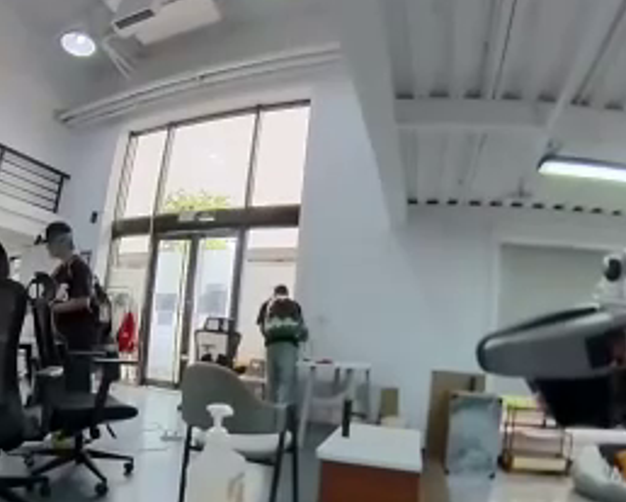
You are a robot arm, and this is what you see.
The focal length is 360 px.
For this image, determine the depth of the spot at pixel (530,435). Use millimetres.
3279 mm.
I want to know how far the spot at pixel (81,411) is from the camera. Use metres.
1.580 m.
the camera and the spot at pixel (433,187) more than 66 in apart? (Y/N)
Y.
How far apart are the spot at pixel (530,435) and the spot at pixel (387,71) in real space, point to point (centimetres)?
375.2 cm.
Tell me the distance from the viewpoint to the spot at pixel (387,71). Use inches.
80.8 in.
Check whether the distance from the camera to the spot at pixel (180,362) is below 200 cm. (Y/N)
N.
